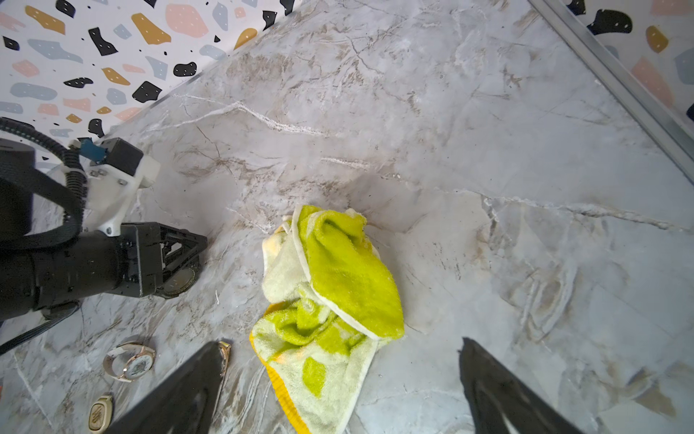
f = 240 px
[INFO] TCP delta to the watch at <141, 362> (cm; count right and down and forward as positive): -26, 21, 14
[INFO] jaw tip to the cloth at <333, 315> distance (cm): 15
